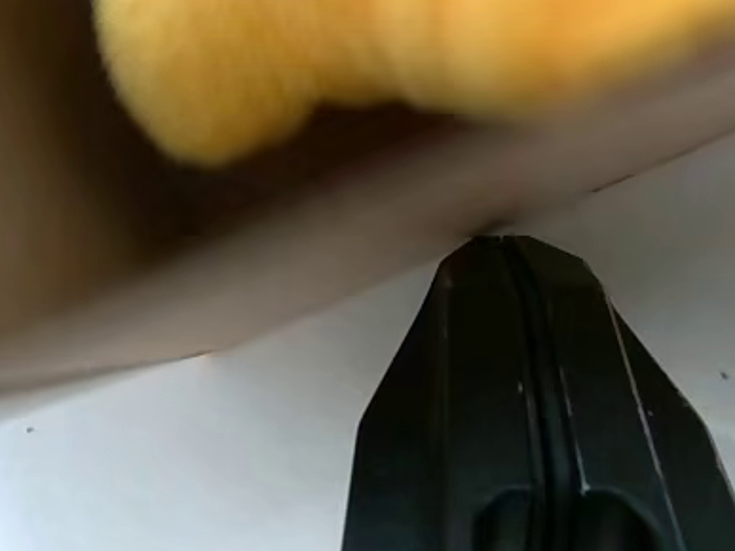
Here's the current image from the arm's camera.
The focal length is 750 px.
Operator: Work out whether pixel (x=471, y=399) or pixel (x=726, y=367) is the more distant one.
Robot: It would be pixel (x=726, y=367).
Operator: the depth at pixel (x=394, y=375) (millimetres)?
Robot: 73 millimetres, roughly.
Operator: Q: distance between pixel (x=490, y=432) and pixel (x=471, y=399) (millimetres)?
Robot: roughly 4 millimetres
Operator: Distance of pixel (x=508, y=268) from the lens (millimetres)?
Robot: It's roughly 78 millimetres from the lens.
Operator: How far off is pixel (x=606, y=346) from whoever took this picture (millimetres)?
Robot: Pixel (x=606, y=346) sits about 69 millimetres away.
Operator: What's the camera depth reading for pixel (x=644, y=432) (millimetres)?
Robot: Close to 62 millimetres.
